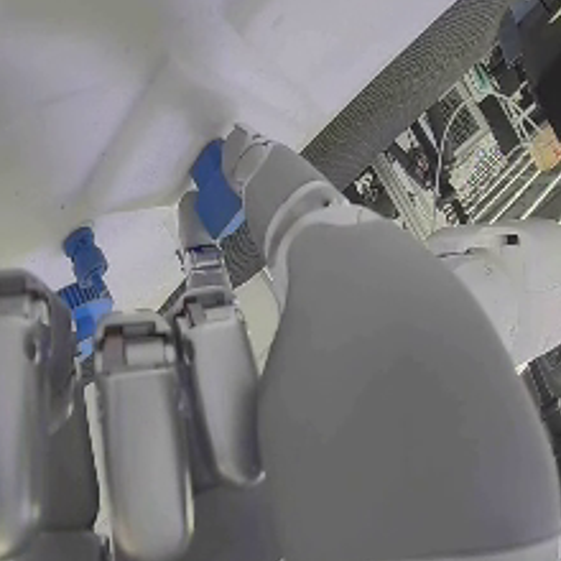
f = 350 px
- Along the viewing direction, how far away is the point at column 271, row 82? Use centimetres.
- approximately 13.5 cm
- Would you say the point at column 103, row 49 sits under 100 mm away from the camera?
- yes
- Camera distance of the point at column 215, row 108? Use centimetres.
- approximately 12.3 cm
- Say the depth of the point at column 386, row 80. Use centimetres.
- approximately 25.0 cm
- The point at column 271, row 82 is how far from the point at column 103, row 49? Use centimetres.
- approximately 7.9 cm
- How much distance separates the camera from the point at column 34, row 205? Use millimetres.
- approximately 92 mm
